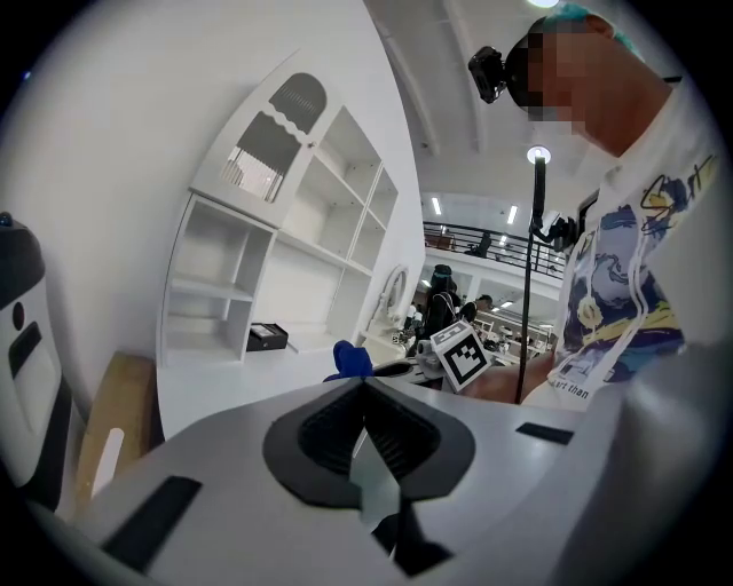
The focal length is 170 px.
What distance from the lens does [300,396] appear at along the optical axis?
0.077m

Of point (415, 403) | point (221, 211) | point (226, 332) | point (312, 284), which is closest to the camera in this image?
point (415, 403)

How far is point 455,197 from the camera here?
4.846 metres

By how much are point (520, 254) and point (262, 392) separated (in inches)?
251.56

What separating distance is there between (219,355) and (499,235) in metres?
6.425

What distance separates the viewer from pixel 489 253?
4485 mm

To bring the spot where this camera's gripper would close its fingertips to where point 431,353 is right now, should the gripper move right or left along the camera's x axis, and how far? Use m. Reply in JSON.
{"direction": "right", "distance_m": 0.095}

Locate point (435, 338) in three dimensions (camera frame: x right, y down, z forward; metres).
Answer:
(0.114, 0.072, 0.260)

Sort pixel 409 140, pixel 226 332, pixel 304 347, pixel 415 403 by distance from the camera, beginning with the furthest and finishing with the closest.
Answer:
1. pixel 409 140
2. pixel 304 347
3. pixel 226 332
4. pixel 415 403

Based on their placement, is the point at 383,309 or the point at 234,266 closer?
the point at 234,266

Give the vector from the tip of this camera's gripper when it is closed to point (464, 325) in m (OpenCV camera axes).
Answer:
(0.142, -0.005, 0.126)

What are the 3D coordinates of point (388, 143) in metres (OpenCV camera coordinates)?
(0.209, -1.299, 1.214)

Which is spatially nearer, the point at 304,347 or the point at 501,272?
the point at 304,347

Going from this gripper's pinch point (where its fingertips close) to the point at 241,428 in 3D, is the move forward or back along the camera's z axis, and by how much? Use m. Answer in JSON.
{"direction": "back", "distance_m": 0.063}

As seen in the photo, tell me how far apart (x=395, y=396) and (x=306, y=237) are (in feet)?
3.128

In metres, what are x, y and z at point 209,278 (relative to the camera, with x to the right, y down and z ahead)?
(-0.611, -0.057, 0.544)

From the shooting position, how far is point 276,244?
779 mm

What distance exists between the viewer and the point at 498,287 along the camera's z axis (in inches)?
165.94

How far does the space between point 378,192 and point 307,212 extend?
578 millimetres

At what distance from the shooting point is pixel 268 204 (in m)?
0.458

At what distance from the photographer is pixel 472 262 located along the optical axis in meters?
4.184

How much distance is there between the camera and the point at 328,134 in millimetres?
718

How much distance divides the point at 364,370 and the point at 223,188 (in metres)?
0.545

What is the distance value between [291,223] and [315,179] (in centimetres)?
24.8

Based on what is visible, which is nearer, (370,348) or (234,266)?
(234,266)

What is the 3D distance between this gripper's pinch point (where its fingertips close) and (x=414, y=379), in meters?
0.142

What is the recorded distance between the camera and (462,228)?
4744 millimetres
